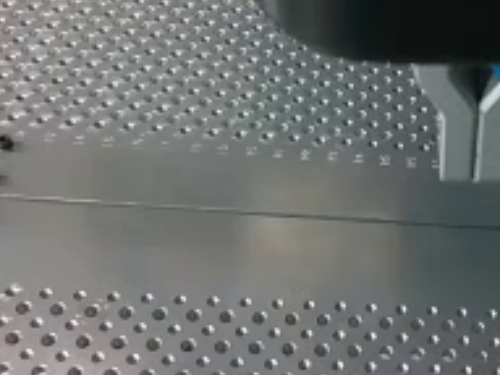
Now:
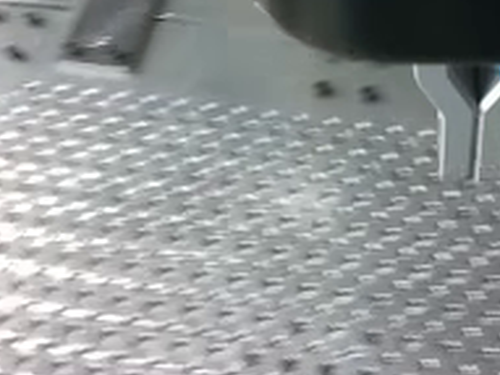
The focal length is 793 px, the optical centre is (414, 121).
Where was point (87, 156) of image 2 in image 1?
out of view
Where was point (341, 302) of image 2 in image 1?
out of view
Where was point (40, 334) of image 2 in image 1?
out of view
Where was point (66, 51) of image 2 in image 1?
out of view
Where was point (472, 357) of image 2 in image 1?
out of view
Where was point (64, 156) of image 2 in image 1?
out of view
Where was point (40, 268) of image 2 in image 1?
out of view
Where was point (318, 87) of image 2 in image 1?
out of view
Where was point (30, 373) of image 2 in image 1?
out of view
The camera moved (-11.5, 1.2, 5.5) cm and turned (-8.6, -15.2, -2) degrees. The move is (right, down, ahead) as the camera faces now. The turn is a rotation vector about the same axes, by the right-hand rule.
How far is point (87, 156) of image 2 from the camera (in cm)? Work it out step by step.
In image 1: out of view, so can't triangulate
Estimated depth: about 48.9 cm
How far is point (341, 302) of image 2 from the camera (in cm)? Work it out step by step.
In image 1: out of view, so can't triangulate
Estimated depth: about 43.0 cm
